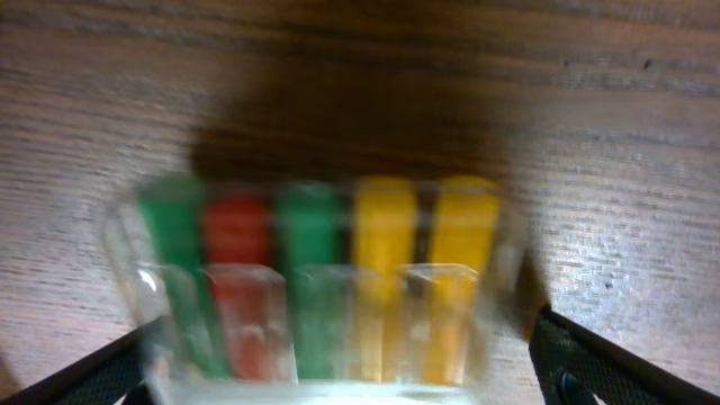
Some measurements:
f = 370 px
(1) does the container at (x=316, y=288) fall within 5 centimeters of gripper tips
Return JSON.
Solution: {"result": true}
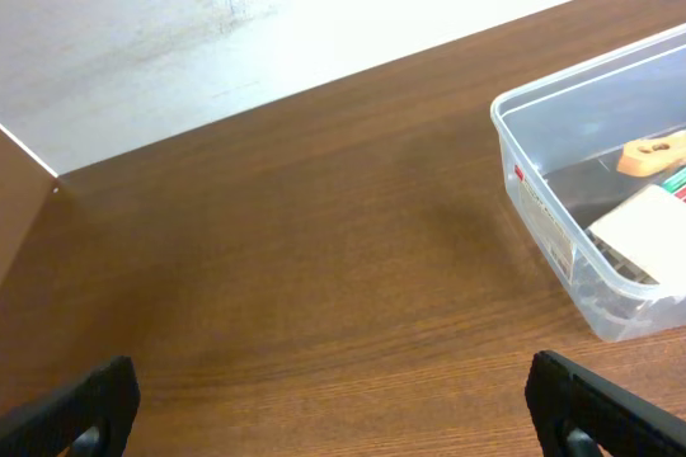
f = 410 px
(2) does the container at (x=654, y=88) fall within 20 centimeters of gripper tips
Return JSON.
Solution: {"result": false}
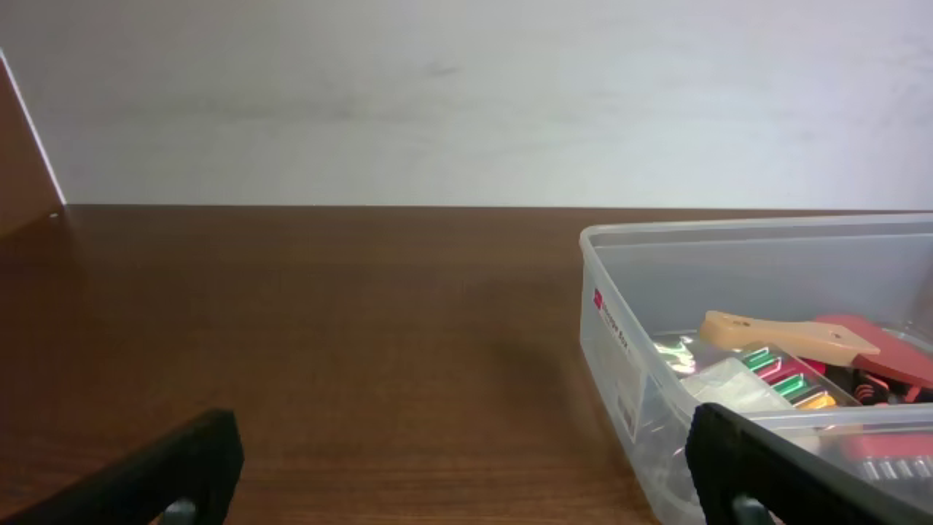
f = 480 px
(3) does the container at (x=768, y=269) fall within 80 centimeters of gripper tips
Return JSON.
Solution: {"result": true}
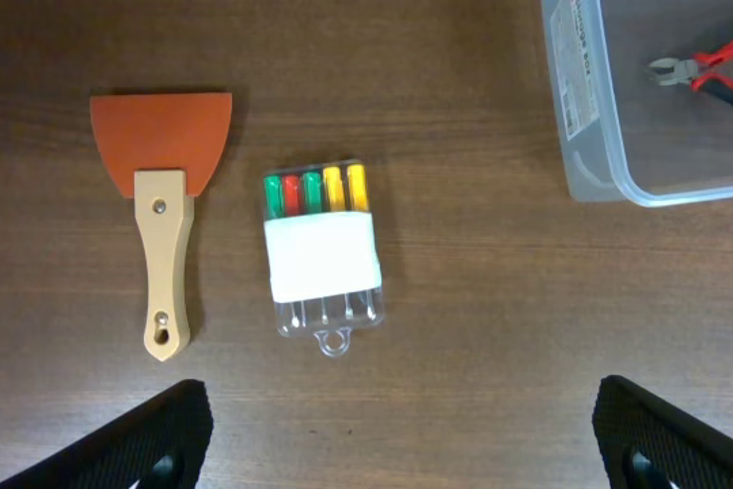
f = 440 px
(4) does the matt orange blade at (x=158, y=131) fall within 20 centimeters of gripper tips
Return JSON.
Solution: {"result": false}
